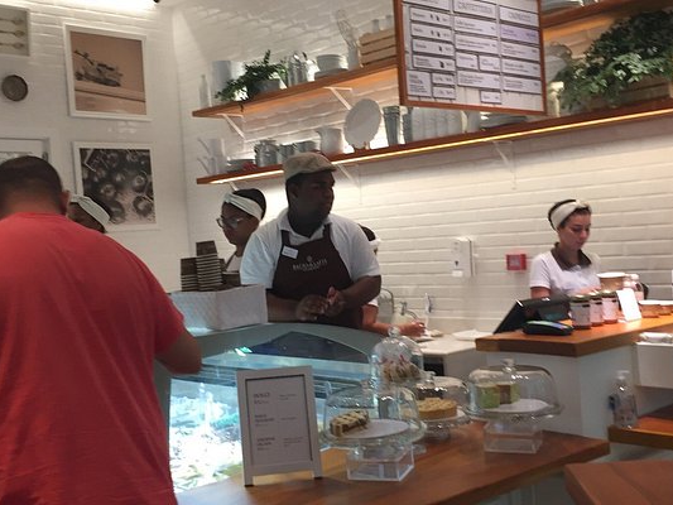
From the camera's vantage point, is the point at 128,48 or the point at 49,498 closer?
the point at 49,498

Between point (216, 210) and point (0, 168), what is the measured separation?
17.8 feet

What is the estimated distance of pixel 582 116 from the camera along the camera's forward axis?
4560 mm

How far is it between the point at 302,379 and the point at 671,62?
2.92 m

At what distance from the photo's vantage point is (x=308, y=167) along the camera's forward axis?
3.79m

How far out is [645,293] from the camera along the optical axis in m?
4.66

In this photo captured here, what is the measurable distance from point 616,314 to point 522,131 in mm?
1753

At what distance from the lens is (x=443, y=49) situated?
3611 millimetres

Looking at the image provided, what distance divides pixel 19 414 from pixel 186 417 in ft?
2.99

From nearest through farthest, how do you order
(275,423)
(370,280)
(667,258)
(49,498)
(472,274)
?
(49,498) → (275,423) → (370,280) → (667,258) → (472,274)

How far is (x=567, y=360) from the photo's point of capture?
2.86 meters

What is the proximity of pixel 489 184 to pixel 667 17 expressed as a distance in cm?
155

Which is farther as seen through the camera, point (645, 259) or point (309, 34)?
point (309, 34)

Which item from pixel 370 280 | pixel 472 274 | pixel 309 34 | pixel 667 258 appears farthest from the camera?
pixel 309 34

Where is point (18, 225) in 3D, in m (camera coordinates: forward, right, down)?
(1.92, -0.73, -0.06)

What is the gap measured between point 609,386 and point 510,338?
38 centimetres

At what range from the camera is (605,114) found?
448cm

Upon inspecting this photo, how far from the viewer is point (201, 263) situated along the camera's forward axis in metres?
2.50

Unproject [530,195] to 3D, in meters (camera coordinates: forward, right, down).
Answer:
(5.32, 1.23, -0.36)

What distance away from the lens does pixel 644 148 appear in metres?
4.76

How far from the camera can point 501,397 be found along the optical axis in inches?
101

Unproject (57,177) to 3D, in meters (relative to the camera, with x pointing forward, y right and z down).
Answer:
(2.14, -0.71, -0.19)

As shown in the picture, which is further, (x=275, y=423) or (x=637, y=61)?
(x=637, y=61)
